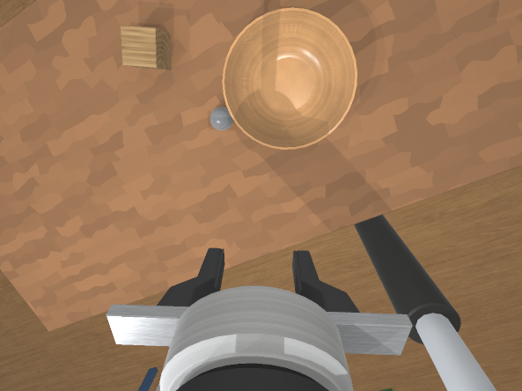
Input: Under 20 in from my fingertips to the ball at (x=221, y=118)?
Output: Yes.
Input: In the wrist view, how should the gripper be shifted to sit in line with the cube at (x=145, y=47), in inches?
Output: left by 6.1 / up by 4.1
Input: What distance is the cube at (x=145, y=47) from the camera at, in inches?
Output: 14.6
Input: How much lateral travel brings the tool tip in line with the bowl at (x=290, y=78), in inches?
Output: right by 1.6
Input: Do you need to move left to be aligned with the point at (x=315, y=84)?
Output: No.
Input: Horizontal and vertical move so the jaws point at the point at (x=254, y=89), in inches?
Output: left by 0.4 / up by 1.9
